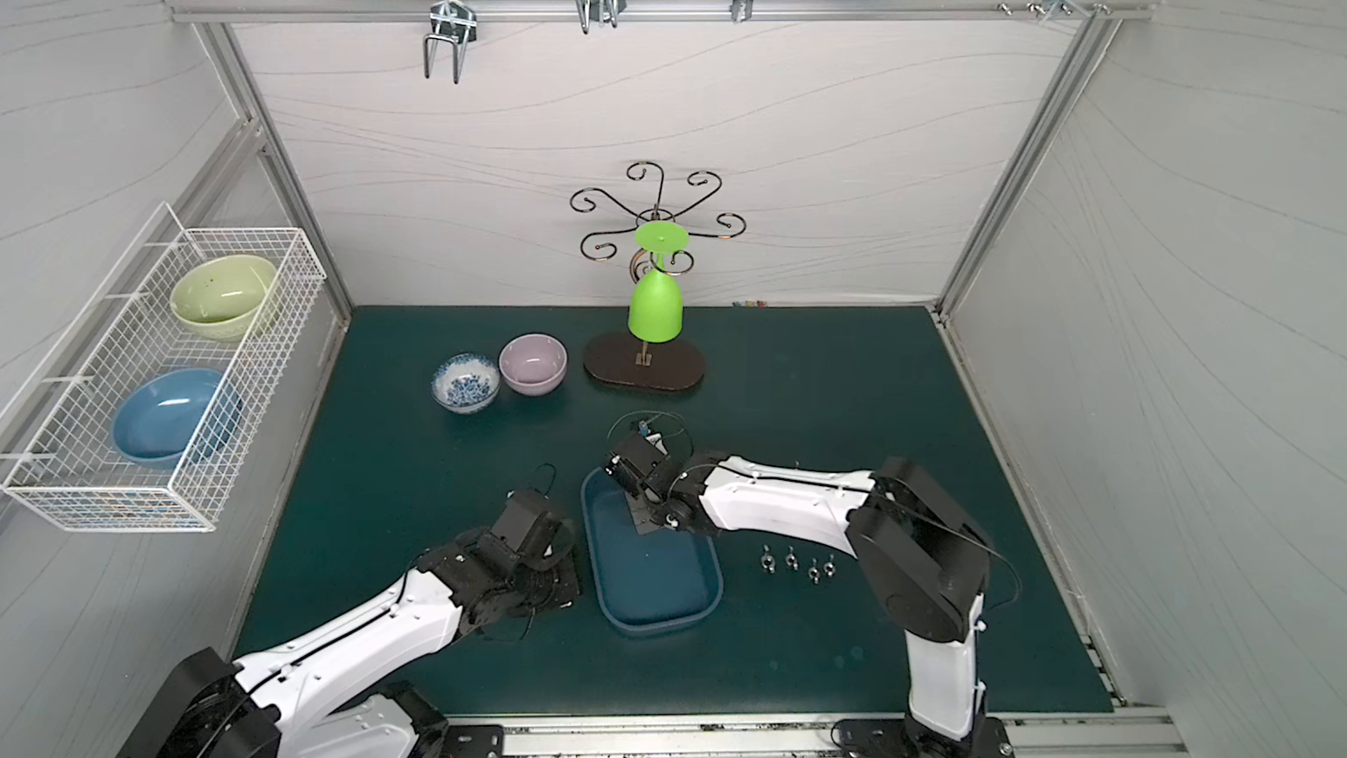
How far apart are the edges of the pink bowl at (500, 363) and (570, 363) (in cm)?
11.9
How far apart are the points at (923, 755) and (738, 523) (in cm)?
31.7
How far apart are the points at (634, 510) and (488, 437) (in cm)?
32.6
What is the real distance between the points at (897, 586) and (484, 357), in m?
0.77
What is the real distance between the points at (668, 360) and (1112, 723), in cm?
78.1
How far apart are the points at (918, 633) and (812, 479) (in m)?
0.15
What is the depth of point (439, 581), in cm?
58.8
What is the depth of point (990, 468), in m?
1.02
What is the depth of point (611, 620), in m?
0.80
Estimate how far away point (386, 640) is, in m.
0.52
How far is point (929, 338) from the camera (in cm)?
122.0
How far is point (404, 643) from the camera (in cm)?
53.1
